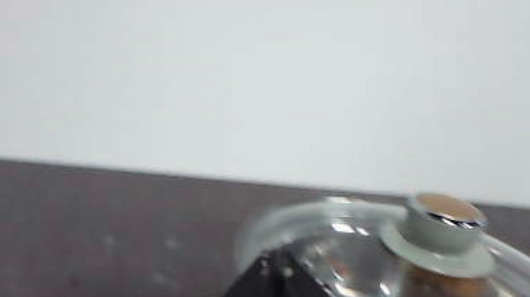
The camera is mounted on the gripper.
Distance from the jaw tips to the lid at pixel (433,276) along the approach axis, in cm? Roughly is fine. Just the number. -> 20
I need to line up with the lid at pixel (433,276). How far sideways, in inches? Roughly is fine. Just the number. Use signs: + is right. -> 4
